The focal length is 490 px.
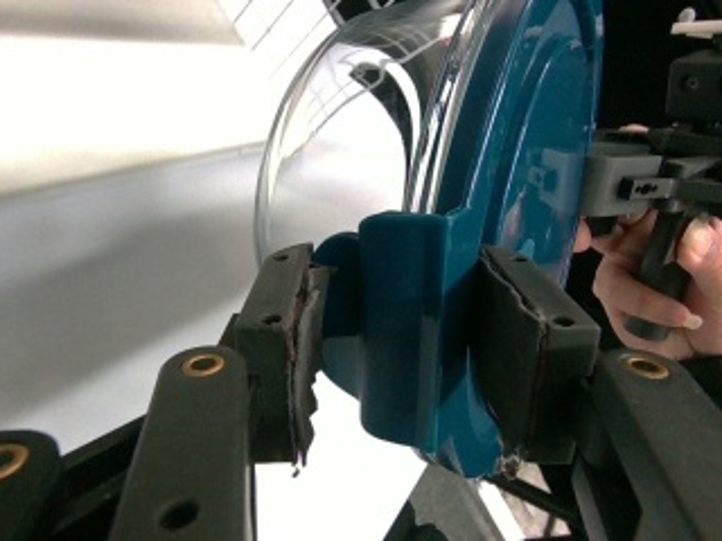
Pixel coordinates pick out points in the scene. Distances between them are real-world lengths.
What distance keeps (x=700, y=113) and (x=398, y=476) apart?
265mm

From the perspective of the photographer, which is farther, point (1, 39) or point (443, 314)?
point (1, 39)

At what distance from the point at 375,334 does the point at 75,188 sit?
0.665 feet

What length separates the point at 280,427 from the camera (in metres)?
0.076

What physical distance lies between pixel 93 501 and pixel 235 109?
304 mm

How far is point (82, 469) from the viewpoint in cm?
6.1

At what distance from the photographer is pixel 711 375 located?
11.60 inches

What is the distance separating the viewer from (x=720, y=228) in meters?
0.239

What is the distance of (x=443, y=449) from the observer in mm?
113

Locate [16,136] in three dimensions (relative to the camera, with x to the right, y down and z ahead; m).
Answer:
(-0.153, -0.060, 0.211)

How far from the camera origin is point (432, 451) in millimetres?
107

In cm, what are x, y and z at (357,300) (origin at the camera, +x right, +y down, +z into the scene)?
(-0.1, 0.7, 10.7)

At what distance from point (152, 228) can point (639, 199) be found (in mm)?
233

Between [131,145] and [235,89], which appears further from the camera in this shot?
[235,89]

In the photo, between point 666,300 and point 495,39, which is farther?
point 666,300

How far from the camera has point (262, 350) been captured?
7.4 centimetres

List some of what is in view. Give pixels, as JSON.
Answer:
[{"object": "glass bowl", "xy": [346, 170]}]

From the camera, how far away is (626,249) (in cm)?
27.7
